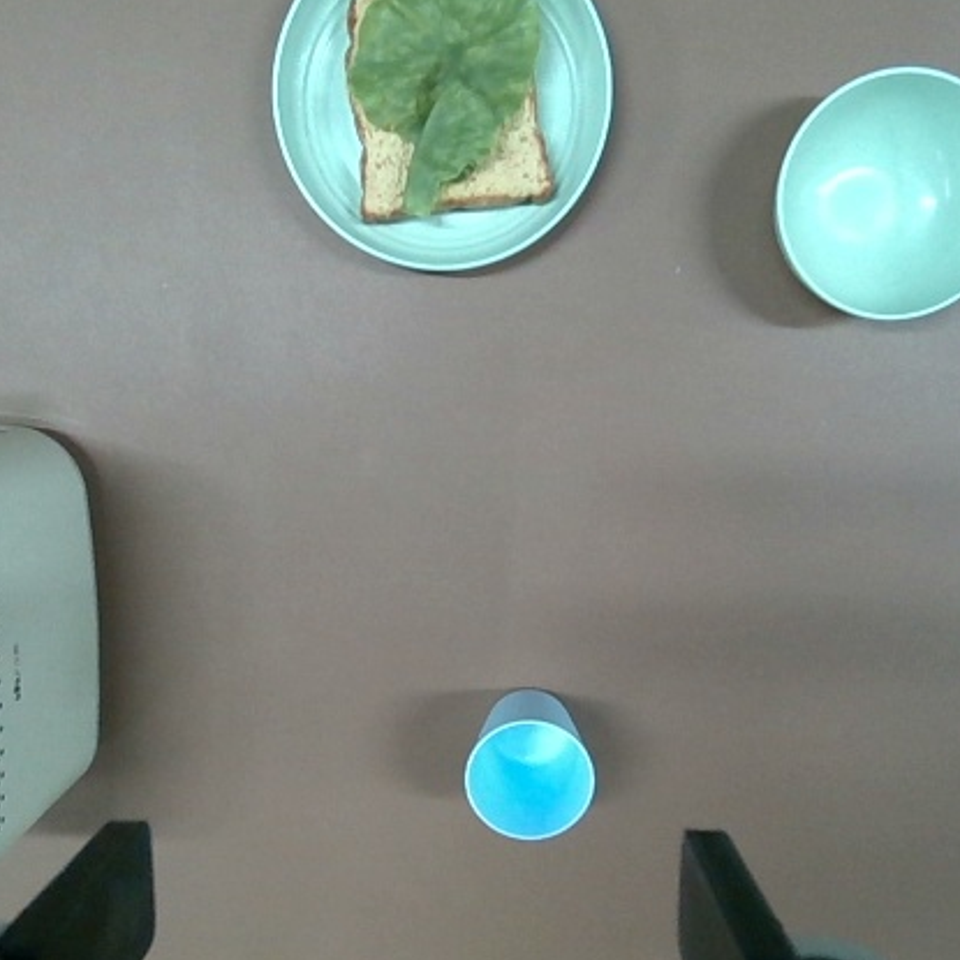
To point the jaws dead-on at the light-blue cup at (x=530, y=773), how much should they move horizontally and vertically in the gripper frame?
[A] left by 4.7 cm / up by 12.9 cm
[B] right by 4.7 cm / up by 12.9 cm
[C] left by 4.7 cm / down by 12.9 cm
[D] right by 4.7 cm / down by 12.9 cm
[D] right by 4.7 cm / down by 12.9 cm
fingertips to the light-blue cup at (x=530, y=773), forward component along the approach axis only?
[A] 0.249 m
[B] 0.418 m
[B] 0.418 m
